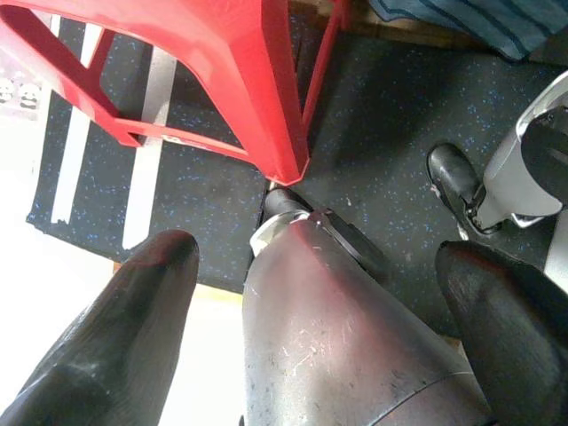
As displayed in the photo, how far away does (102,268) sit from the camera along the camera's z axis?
0.632 metres

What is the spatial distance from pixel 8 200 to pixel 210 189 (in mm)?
337

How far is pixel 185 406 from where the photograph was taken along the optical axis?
2.211 feet

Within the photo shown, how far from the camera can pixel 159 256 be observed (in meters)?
0.077

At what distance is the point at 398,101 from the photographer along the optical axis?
63.5 centimetres

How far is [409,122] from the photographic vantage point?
25.04 inches

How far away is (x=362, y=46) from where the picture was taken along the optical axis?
0.631 metres

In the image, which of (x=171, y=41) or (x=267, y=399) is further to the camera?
(x=171, y=41)

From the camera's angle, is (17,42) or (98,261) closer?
(17,42)

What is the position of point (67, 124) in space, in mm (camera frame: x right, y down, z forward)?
(-398, -159, 652)

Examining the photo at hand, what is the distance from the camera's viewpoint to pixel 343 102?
25.12 inches

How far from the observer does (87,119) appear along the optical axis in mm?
650

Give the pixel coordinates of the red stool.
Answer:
[223,63]

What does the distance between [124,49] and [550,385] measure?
74.5 centimetres

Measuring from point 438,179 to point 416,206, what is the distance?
0.059m

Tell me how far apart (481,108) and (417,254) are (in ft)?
0.914

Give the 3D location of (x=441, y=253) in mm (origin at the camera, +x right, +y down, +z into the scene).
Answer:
(42, 11, 99)
